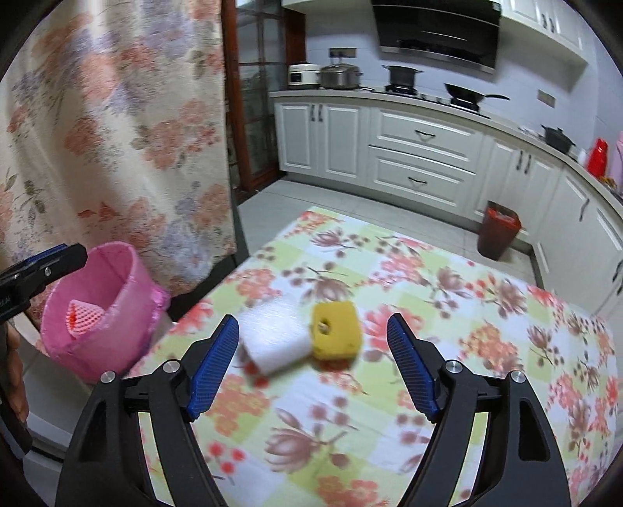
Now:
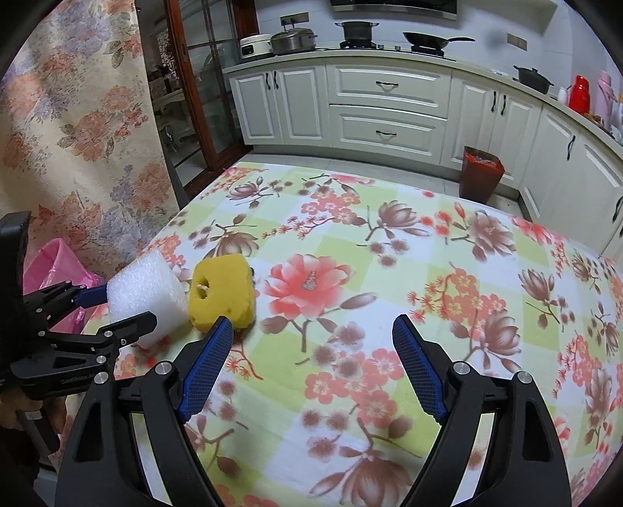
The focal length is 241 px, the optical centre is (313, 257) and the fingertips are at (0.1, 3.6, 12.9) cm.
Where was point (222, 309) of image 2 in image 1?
[344, 343]
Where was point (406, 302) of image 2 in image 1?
[457, 344]
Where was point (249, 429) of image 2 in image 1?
[359, 430]
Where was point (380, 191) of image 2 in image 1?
[437, 257]
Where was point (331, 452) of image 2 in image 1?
[414, 440]
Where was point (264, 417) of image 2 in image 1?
[369, 420]
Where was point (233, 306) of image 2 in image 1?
[352, 342]
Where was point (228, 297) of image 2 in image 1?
[348, 335]
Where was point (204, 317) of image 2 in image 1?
[329, 348]
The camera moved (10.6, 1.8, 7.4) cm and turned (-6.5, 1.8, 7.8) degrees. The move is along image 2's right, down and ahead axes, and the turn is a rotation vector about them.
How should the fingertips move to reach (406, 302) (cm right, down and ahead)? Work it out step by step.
In image 1: (457, 344)
Lens distortion: too large to triangulate
Depth ≈ 19.3 cm
Right of the camera ≈ 8.0 cm
Down from the camera ≈ 3.9 cm
Offset = (right, down, depth) - fingertips = (8.0, 3.9, 19.3) - (0.1, 3.6, 12.9) = (7.9, 0.3, 6.4) cm
Between the fingers? no
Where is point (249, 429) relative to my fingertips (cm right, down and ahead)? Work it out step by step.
In image 1: (359, 430)
Lens distortion: too large to triangulate
Depth ≈ 13.7 cm
Right of the camera ≈ -4.6 cm
Down from the camera ≈ 12.4 cm
Offset = (right, down, depth) - fingertips = (-4.6, 12.4, 13.7) - (0.1, 3.6, 12.9) = (-4.7, 8.8, 0.8) cm
Between the fingers? no
